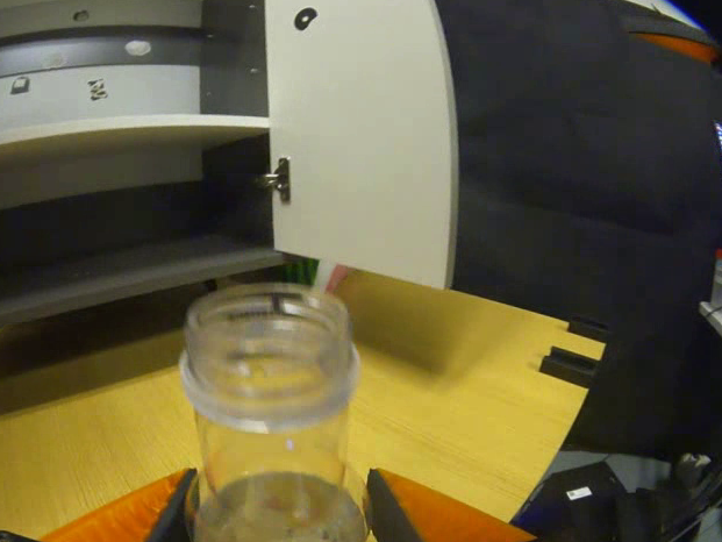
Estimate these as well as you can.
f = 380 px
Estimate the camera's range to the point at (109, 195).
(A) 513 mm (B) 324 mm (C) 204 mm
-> (A)
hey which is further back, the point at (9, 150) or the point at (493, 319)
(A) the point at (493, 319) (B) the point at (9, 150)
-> (A)
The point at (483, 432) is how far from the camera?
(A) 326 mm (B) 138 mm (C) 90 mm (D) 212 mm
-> (A)
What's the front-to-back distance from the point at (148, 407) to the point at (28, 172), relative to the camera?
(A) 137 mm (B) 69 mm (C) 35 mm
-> (B)
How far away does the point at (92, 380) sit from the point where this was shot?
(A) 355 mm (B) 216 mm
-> (A)
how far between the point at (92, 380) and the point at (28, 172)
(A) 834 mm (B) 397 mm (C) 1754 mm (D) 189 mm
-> (B)
